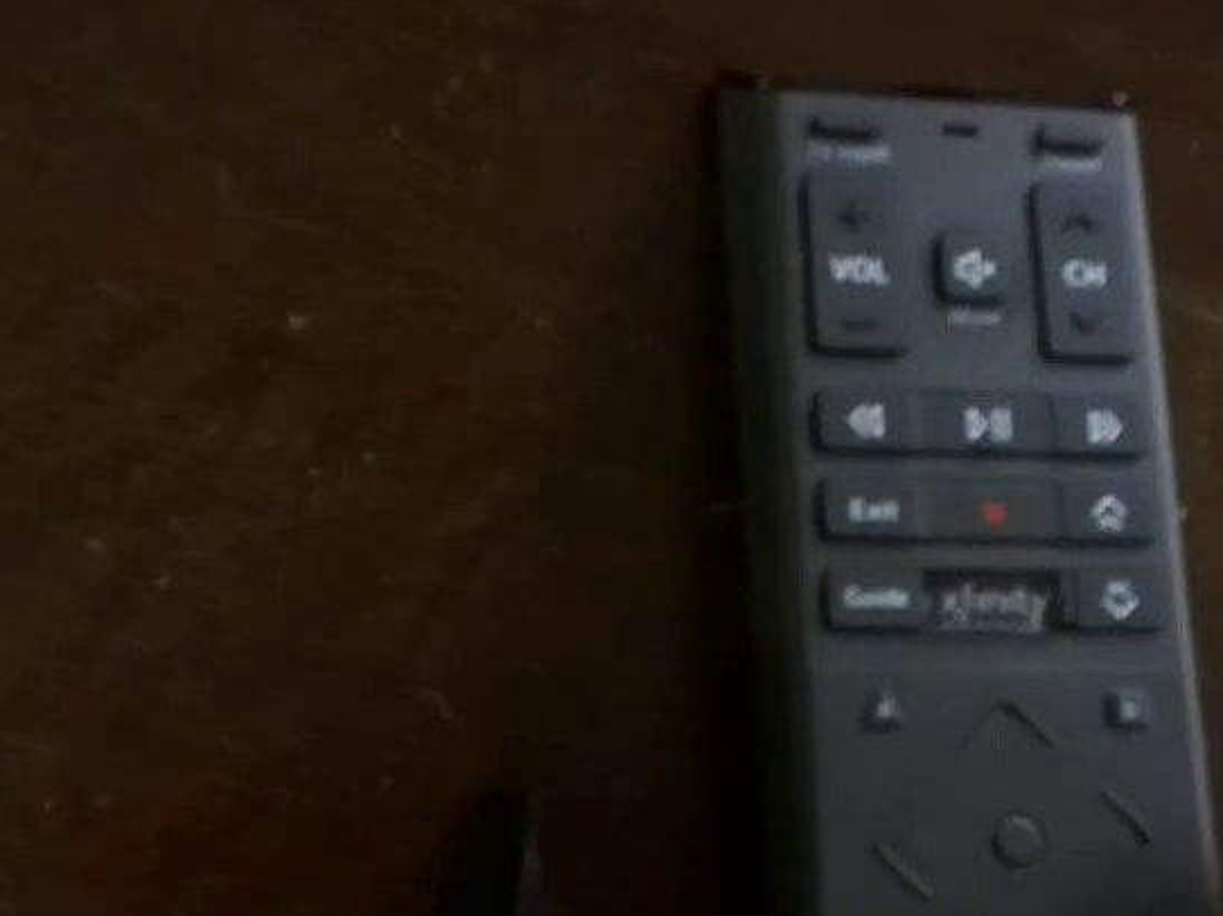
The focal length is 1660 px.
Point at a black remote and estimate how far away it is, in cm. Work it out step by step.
Location: (993, 668)
Opposite edges: (758, 674), (1190, 637)
Span in the image = sqrt((1190 - 758)**2 + (674 - 637)**2) = 434 px
True span ~ 4.4 cm
Distance = focal length * true span / span in the image = 1660 * 4.4 / 434 = 16.8 cm
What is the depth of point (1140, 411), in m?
0.170
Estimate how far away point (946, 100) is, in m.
0.191
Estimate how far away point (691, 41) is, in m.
0.187
